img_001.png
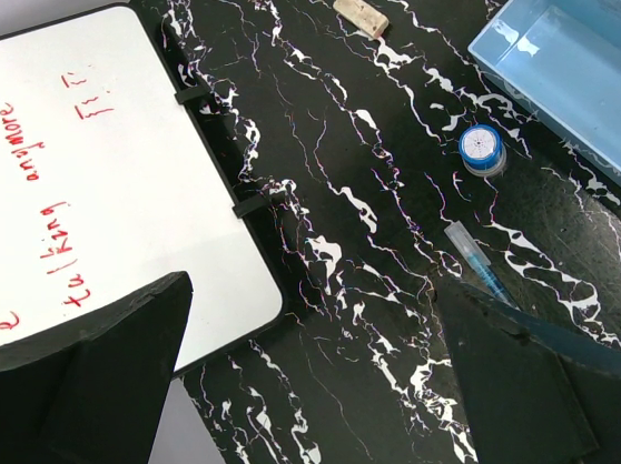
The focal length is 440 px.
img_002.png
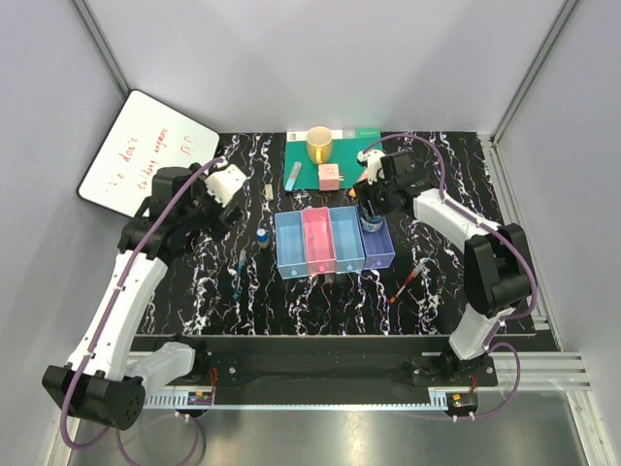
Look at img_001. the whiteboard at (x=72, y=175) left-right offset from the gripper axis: 0.240 m left
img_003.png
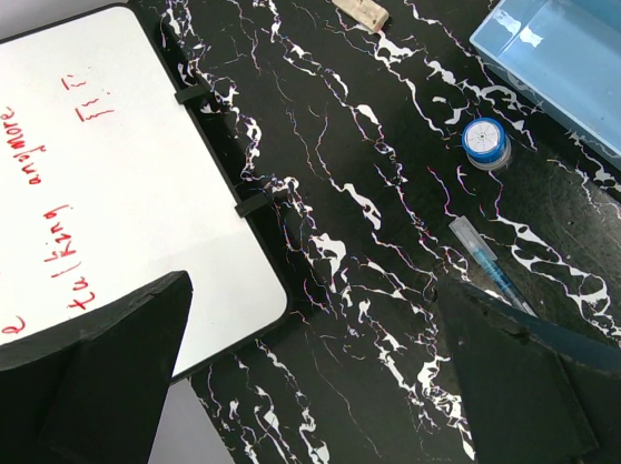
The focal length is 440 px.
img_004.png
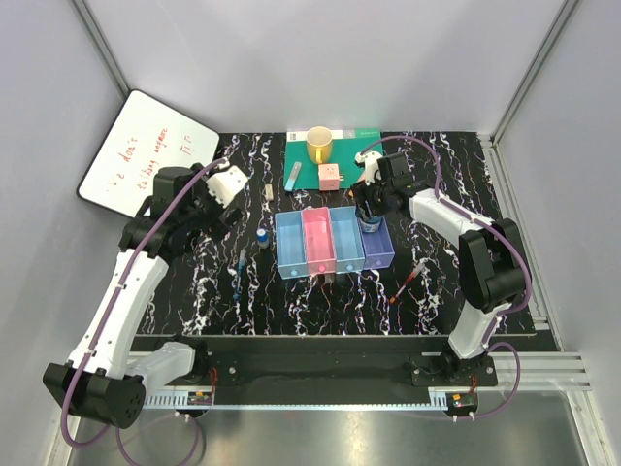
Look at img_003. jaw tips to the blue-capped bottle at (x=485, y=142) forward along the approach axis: 0.149 m
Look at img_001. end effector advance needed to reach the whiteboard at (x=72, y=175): 0.225 m
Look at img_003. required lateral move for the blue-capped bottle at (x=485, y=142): right
